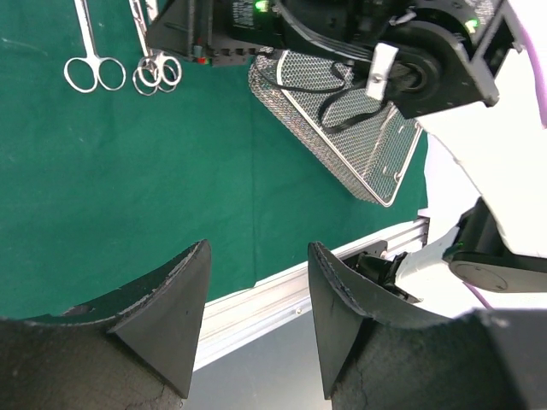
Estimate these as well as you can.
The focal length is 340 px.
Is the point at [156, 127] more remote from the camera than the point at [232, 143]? No.
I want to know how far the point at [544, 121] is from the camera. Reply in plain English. It's roughly 22.1 centimeters from the lens.
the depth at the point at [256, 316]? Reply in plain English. I'd estimate 52.8 centimeters.
